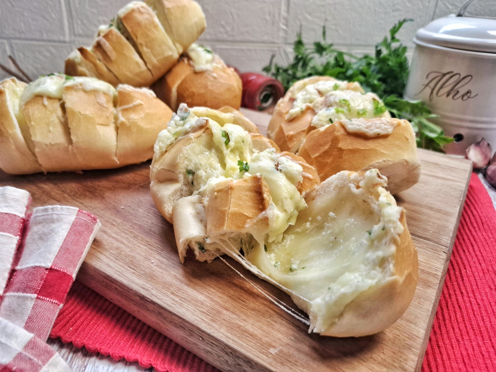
Q1. Please estimate how far the spot at (x=305, y=287) lies from the garlic clove at (x=479, y=153).
Options: 6 inches | 9 inches
A1. 9 inches

Q2. is the fresh parsley bunch nearer to camera compared to the bread roll at (x=287, y=224)
Options: No | Yes
A2. No

Q3. How much deeper does the garlic clove at (x=479, y=153) sit in the image than the spot at (x=213, y=218)?
A3. 6 inches

Q4. The spot at (x=84, y=24) vs the spot at (x=245, y=312): is the first one farther from the camera?
Options: Yes | No
A4. Yes

Q5. How far into the scene is the spot at (x=305, y=287), counting from the camera?
Options: 23 inches | 14 inches | 35 inches | 9 inches
A5. 9 inches

